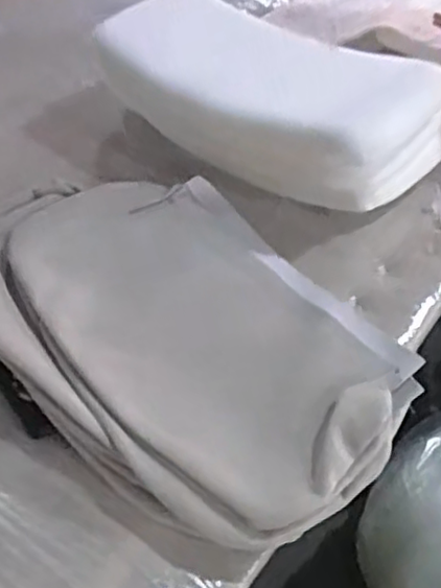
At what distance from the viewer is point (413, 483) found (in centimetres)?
109.3

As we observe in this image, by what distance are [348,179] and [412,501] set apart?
0.550 m

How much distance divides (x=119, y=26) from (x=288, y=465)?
65.8 centimetres

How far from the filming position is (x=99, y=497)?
2.070 ft

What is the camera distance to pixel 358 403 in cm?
64.1

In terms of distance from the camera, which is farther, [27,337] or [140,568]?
[27,337]

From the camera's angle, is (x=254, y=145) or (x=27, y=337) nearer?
(x=27, y=337)

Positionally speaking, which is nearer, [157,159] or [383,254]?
[383,254]

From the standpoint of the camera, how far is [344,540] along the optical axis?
1.391 metres

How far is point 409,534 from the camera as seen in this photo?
1099mm

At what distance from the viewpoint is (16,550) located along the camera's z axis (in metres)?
0.600

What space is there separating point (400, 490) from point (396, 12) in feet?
2.808

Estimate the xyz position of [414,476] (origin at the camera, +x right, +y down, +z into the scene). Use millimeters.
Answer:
(306, 287, 1109)

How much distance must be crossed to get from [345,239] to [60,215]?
1.104 ft

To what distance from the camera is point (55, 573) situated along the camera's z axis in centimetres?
58.3

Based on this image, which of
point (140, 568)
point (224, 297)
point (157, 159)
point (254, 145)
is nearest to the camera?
point (140, 568)

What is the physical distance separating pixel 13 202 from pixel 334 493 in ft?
1.643

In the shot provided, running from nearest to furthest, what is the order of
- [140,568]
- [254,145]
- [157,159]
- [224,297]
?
1. [140,568]
2. [224,297]
3. [254,145]
4. [157,159]

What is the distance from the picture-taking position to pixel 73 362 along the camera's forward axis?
689 millimetres

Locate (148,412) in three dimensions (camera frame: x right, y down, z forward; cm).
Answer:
(-6.4, 10.7, 65.3)

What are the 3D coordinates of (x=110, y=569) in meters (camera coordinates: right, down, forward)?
(-0.088, 0.222, 0.585)

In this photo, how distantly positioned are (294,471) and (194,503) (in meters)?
0.087

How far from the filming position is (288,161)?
2.716 ft
